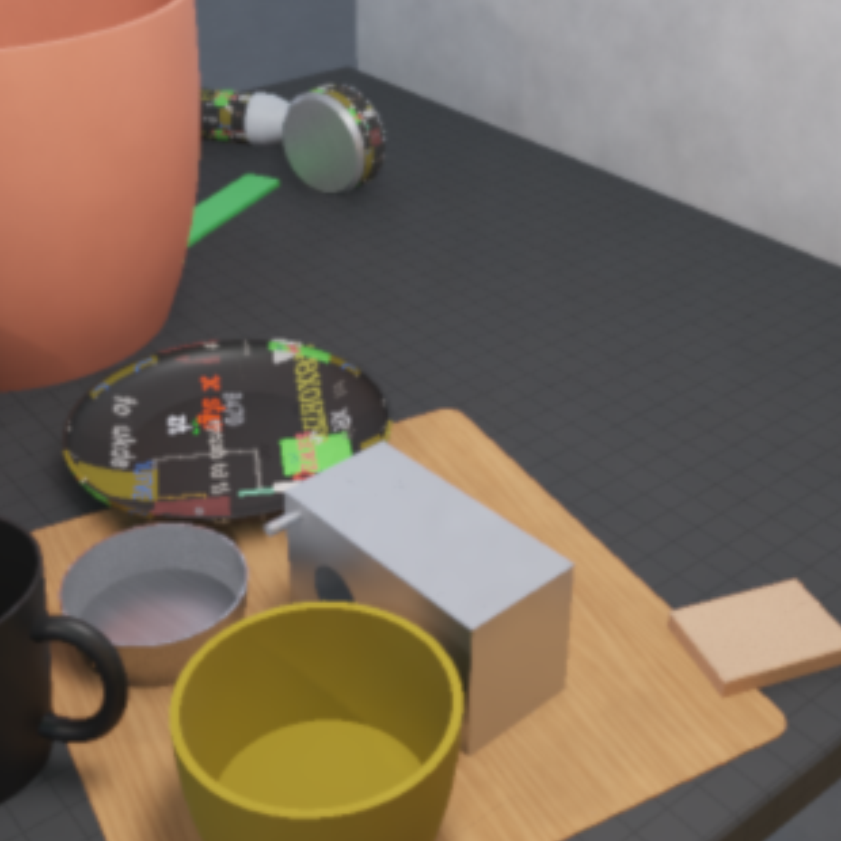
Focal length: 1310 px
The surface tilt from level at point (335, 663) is 83°.
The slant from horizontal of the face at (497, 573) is 0°.
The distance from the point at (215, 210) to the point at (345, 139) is 115 millimeters.
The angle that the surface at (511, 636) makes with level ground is 90°.
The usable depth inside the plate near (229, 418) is 18 millimeters.
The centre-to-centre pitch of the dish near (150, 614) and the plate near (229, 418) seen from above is 148 millimeters.
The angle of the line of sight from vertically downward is 57°.
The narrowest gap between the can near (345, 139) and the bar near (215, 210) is 16 millimeters.
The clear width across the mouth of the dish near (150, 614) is 82 millimeters.
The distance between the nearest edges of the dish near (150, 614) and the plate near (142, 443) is 16 millimeters.
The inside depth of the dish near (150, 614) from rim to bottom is 24 millimeters.
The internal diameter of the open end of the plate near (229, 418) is 176 millimeters.
